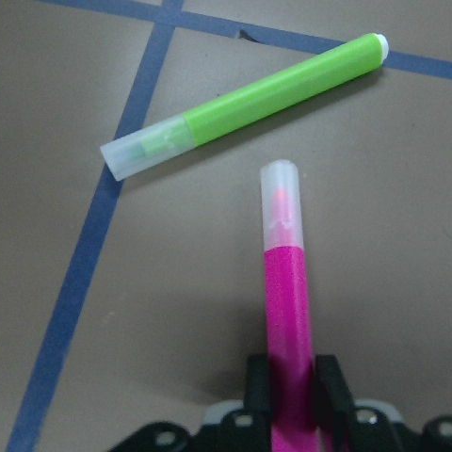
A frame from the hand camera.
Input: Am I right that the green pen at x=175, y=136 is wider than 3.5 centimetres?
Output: no
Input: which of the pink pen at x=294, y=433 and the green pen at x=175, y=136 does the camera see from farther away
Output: the green pen
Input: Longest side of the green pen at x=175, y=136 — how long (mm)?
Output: 130 millimetres
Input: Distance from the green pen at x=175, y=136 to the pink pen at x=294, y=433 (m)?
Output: 0.117 metres
